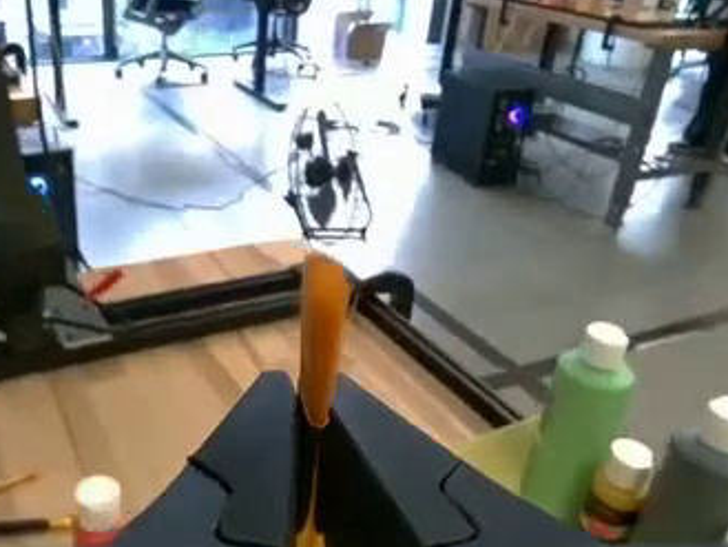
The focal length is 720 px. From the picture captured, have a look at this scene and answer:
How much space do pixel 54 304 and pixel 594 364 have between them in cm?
47.8

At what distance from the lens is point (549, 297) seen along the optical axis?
274.2cm

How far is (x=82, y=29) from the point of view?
4.480 meters

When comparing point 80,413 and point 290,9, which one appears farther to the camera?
point 290,9

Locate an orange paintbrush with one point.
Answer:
(319,337)

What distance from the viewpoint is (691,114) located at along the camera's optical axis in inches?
150.25

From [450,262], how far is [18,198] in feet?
7.906

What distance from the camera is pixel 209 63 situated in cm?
491.9

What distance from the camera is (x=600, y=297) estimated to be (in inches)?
109.70

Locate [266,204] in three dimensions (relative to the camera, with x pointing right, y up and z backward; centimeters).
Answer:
(-43.1, 29.8, -311.6)

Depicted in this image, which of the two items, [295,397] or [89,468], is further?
[89,468]

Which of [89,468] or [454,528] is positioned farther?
[89,468]

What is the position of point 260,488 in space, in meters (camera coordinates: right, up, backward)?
(-0.010, -0.021, -0.069)

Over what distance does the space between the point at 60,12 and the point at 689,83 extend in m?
3.343

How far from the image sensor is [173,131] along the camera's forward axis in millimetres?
3900

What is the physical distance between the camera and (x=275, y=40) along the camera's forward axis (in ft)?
16.594

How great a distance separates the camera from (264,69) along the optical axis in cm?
480.0

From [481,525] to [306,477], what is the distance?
3.5cm
